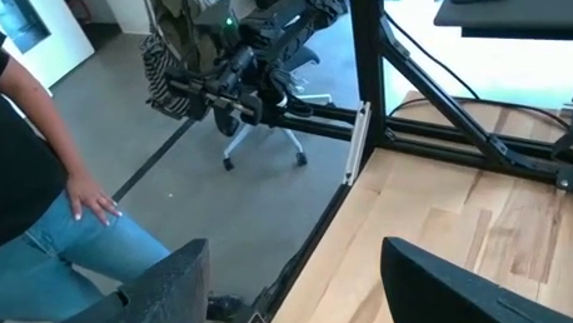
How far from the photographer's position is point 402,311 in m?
0.094

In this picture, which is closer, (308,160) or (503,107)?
(503,107)

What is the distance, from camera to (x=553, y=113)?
772mm

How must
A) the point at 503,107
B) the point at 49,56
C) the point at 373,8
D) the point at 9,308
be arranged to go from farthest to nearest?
the point at 49,56 > the point at 9,308 > the point at 503,107 > the point at 373,8

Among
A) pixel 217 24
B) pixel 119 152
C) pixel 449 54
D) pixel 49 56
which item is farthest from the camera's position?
pixel 49 56

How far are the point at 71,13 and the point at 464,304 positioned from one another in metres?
4.334

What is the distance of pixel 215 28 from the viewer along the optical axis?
71.0 cm

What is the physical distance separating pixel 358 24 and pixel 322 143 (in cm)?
148.3

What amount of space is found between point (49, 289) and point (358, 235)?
0.806m

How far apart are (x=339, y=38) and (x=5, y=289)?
95.39 inches

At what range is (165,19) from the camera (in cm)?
165.0

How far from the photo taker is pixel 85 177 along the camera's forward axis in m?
0.965

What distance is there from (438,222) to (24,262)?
2.945ft

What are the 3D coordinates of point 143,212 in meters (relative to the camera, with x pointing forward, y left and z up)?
(2.049, 0.744, -0.263)

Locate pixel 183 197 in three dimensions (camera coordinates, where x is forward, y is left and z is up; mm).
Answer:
(2069, 536, -186)

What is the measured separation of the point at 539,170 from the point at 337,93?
170.9 cm

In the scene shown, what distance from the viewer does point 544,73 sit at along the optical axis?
166.0cm

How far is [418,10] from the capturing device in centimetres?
292.6

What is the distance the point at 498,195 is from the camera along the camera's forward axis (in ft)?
2.204

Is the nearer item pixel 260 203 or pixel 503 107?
pixel 503 107

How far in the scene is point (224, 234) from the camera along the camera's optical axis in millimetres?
1817

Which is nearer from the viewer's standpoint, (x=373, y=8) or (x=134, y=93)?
(x=373, y=8)

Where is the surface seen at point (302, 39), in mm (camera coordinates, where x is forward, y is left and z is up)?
(956, -34, 280)
